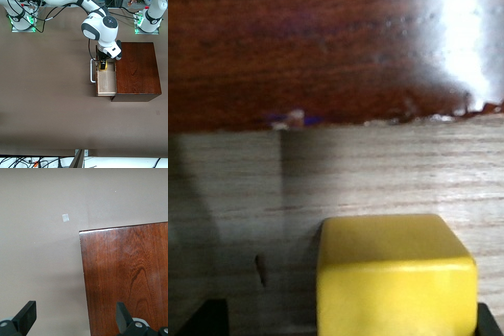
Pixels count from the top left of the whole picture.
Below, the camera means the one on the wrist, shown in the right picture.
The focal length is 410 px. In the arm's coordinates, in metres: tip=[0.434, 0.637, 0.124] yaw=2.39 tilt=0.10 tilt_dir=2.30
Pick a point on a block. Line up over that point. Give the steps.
Block: pixel (395, 309)
Where the gripper would land: (350, 312)
Offset right in the image: about 0.013 m
Offset up in the image: about 0.019 m
Image right, in the arm's axes = (cos(yaw), sin(yaw)) = (cos(2.39), sin(2.39)) = (-0.731, 0.683)
Image up, in the arm's axes = (-sin(yaw), cos(yaw)) = (-0.683, -0.731)
Move = offset right * image right + offset up * image up = 0.013 * (-0.731, 0.683) + 0.019 * (-0.683, -0.731) = (-0.022, -0.005) m
New position = tip + move = (0.434, 0.637) + (-0.022, -0.005) = (0.412, 0.632) m
Distance to move = sqrt((-0.022)^2 + (-0.005)^2) = 0.023 m
Lined up before moving (within 0.02 m)? 0.023 >= 0.02, so no
